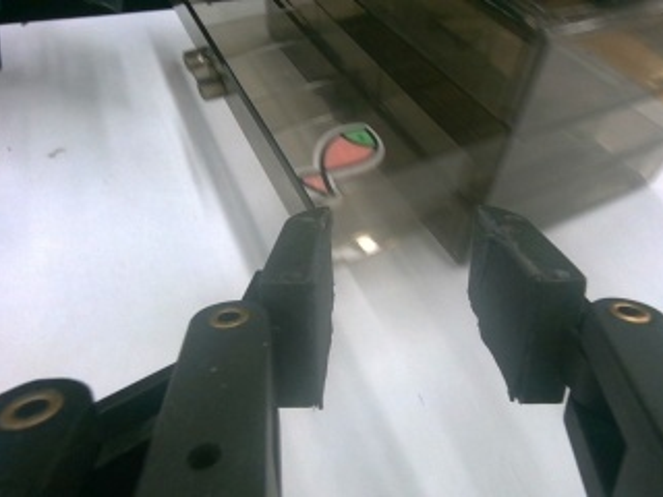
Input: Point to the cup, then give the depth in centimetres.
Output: Not in the image.
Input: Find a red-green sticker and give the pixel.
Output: (347, 156)
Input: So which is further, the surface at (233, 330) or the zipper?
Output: Not in view.
